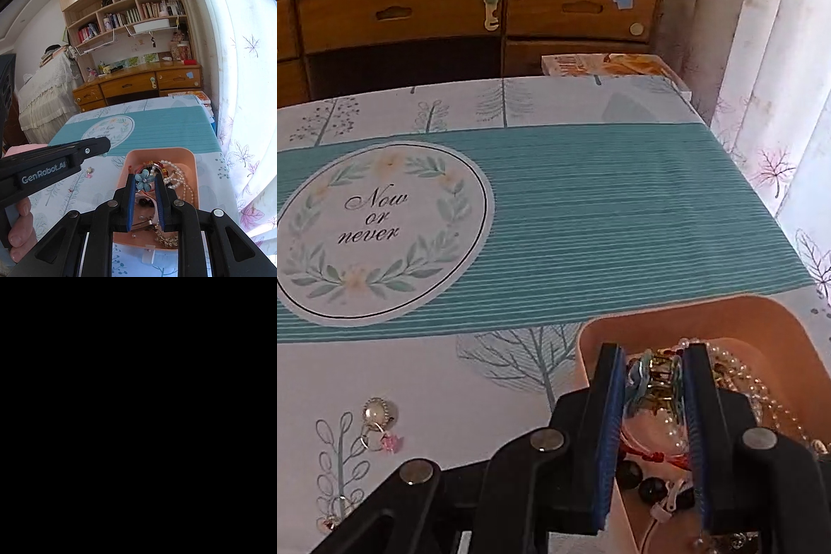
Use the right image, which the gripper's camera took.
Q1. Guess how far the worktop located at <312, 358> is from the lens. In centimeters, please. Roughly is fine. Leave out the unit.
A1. 25

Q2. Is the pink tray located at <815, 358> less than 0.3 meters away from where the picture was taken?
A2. Yep

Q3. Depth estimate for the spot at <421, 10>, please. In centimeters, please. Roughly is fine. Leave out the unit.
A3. 77

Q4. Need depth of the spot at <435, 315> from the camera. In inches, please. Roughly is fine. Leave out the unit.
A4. 11

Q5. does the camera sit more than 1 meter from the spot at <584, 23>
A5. Nope

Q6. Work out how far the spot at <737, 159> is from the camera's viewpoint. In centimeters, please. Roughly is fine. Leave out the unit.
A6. 60

